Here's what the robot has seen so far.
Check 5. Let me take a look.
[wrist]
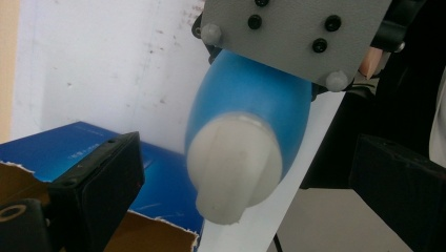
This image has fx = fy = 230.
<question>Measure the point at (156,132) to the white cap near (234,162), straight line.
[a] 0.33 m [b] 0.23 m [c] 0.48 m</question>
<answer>a</answer>
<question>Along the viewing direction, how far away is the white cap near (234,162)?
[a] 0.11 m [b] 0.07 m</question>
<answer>b</answer>
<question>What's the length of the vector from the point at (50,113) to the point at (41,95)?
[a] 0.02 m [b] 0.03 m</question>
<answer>b</answer>
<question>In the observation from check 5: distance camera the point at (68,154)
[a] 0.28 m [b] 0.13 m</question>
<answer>a</answer>
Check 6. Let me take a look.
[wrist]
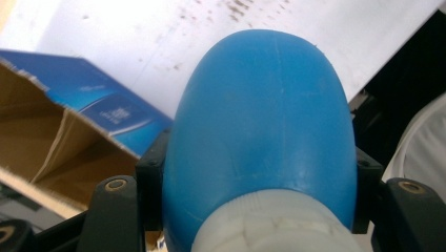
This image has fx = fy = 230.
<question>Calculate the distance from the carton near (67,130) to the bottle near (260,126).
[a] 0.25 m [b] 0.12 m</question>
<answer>a</answer>
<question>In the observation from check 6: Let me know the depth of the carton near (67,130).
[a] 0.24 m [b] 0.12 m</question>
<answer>a</answer>
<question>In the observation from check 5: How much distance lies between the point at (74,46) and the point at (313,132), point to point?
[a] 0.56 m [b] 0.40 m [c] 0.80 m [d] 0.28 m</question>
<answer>b</answer>
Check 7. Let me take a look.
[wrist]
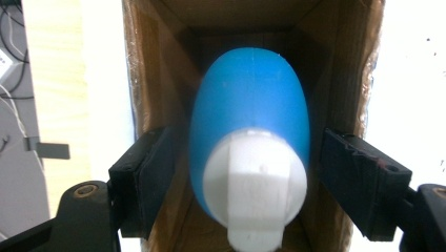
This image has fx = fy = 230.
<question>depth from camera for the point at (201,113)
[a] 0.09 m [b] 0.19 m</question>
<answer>a</answer>
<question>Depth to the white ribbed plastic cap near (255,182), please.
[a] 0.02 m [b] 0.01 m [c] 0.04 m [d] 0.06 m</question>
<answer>d</answer>
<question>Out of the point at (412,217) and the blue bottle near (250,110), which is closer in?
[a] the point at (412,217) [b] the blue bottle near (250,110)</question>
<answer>a</answer>
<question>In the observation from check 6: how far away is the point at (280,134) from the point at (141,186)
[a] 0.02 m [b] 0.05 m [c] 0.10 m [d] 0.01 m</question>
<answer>b</answer>
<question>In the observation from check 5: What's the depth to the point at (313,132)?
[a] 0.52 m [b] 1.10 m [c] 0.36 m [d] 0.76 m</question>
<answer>c</answer>
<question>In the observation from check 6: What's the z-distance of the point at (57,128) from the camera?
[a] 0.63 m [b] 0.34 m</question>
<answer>b</answer>
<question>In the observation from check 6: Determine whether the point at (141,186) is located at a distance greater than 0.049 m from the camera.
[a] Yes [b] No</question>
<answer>a</answer>
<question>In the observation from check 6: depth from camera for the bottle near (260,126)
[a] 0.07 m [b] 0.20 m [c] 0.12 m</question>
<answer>a</answer>
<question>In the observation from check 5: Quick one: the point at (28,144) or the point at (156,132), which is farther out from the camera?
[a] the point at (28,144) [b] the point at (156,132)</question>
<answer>b</answer>
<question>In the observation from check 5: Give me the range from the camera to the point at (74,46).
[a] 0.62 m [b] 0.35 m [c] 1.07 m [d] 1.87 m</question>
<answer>b</answer>
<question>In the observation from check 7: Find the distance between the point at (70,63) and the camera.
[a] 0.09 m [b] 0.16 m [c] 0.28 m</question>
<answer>c</answer>
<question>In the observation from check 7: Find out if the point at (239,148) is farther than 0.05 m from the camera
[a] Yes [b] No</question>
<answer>a</answer>
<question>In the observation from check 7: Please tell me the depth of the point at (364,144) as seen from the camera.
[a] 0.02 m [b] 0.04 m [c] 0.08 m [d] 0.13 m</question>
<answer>c</answer>
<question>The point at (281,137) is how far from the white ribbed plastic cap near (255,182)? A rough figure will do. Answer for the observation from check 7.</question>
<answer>0.02 m.</answer>
